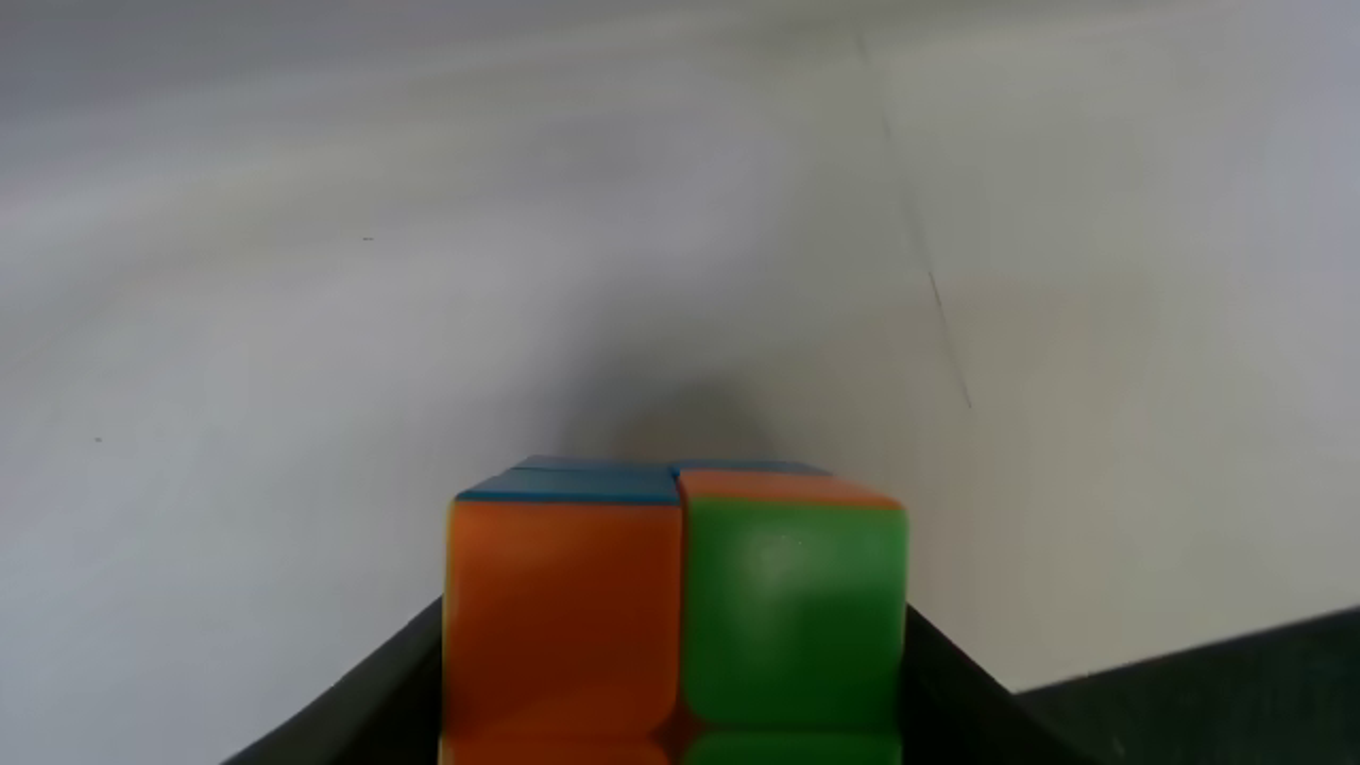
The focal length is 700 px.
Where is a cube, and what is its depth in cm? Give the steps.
Pixel: (795, 545)
Endpoints: (684, 597), (903, 602)
Span in the image = sqrt((903 - 684)^2 + (602 - 597)^2) = 219 px
Actual span ≈ 2.7 cm
Depth = focal length * actual span / span in the image = 700 * 2.7 / 219 = 8.6 cm
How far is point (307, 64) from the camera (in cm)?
17.2
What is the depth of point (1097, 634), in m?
0.15
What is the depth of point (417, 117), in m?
0.17
